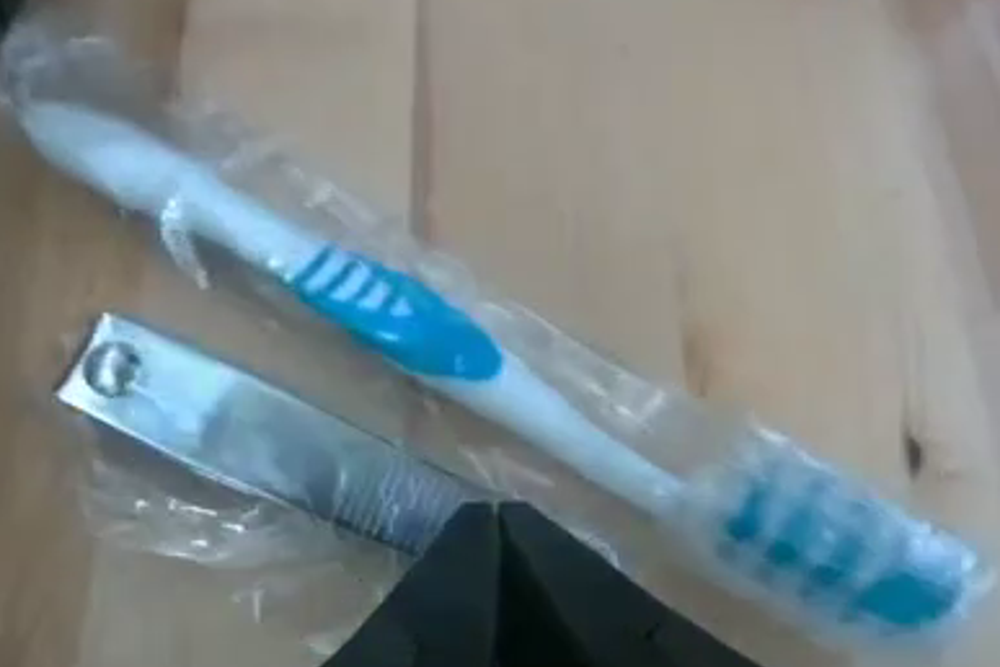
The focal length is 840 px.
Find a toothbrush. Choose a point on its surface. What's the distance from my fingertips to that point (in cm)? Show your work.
Where the fingertips would meet: at (506, 540), depth ≈ 11.0 cm
Toothbrush: at (817, 549), depth ≈ 11.1 cm
Forward = object depth - fingertip depth = 11.1 - 11.0 = 0.1 cm
Right of the fingertips ≈ 4.2 cm
Down from the fingertips ≈ 0.2 cm
Total distance = sqrt(forward^2 + right^2 + down^2) = sqrt(0.1^2 + 4.2^2 + 0.2^2) = 4.2 cm
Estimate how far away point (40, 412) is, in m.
0.128
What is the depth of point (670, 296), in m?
0.136
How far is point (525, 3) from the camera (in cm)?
16.0
